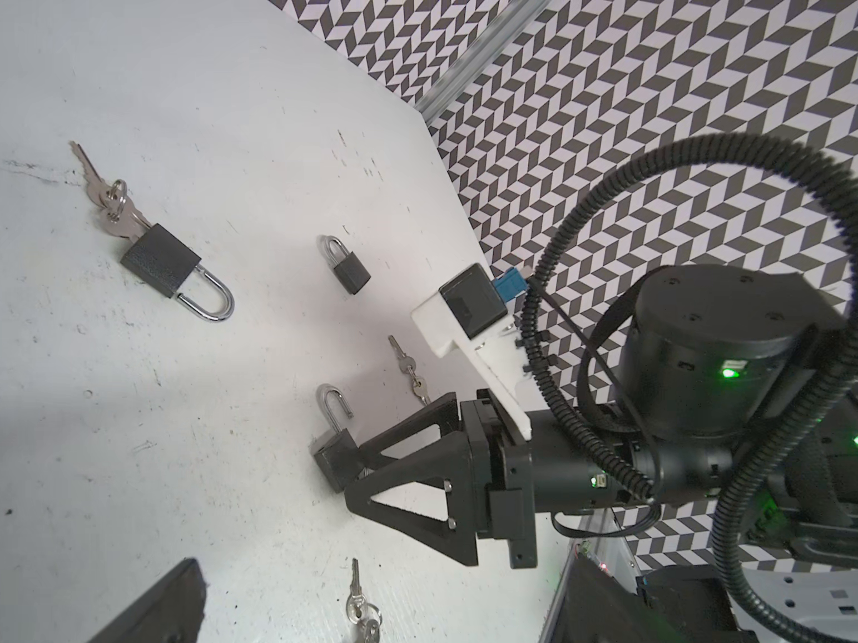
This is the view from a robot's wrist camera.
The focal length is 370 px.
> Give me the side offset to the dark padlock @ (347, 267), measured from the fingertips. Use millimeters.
left by 24 millimeters
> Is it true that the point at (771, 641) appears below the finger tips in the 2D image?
yes
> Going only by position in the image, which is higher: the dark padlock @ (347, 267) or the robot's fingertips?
the dark padlock @ (347, 267)
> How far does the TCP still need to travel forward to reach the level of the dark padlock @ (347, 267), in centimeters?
27.3 centimeters
